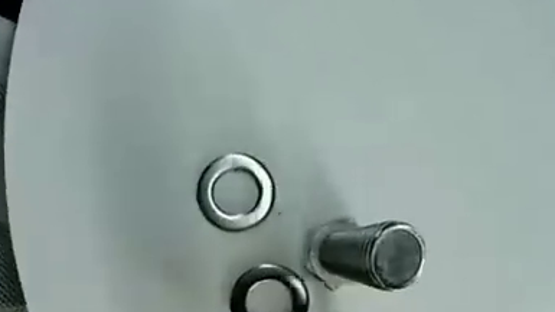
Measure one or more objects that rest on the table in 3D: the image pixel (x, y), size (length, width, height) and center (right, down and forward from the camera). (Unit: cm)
1. metal bolt: [384, 256]; [2.3, 2.2, 6.8]; [2.6, 3.5, 10.7] cm

